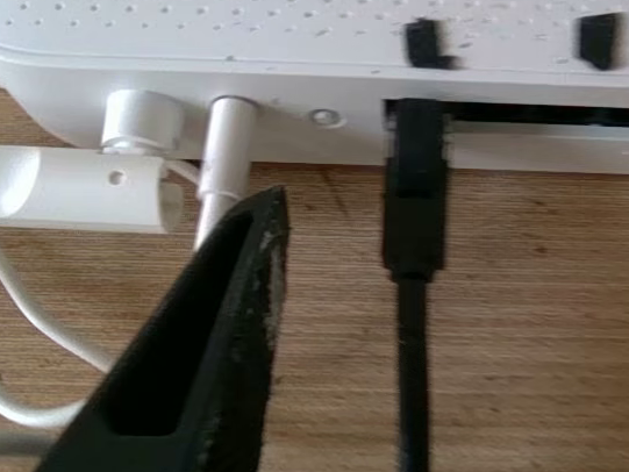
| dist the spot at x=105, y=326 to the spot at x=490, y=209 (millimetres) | 83 |
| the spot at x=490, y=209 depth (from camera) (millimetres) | 160 |
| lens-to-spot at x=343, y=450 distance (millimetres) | 146 |
